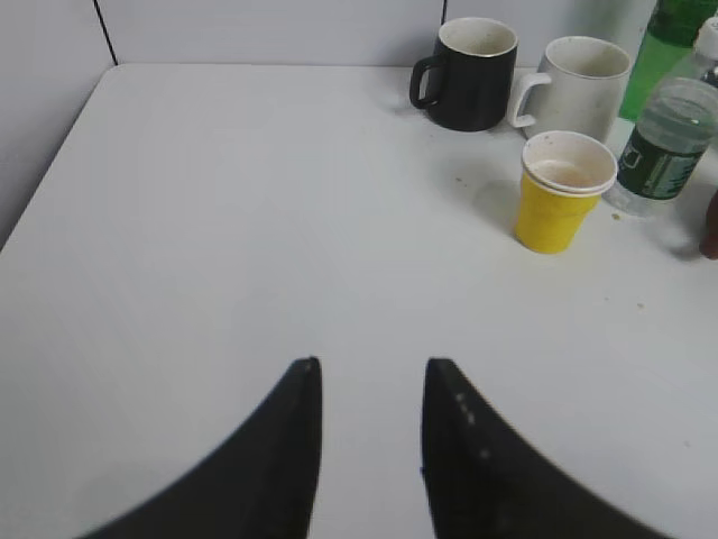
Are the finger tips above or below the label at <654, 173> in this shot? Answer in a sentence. In the shot, the finger tips are below the label at <654, 173>.
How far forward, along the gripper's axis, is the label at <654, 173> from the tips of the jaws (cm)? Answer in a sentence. The forward offset of the label at <654, 173> from the gripper's fingertips along the gripper's axis is 36.7 centimeters.
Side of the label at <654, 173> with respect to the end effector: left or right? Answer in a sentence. Horizontally, the label at <654, 173> is offset from the gripper to the right.
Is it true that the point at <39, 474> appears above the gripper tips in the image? No.
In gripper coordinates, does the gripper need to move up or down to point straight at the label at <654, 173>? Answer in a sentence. To aim directly at the label at <654, 173>, the end effector must shift, in its own frame, down.
